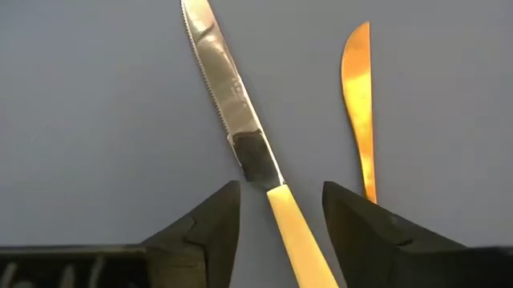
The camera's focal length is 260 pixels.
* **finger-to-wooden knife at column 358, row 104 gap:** 6cm
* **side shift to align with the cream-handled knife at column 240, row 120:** 2cm to the left
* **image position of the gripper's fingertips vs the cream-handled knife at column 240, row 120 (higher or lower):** lower
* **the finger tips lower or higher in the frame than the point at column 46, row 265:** higher
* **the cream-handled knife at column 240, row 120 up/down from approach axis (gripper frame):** 3cm up
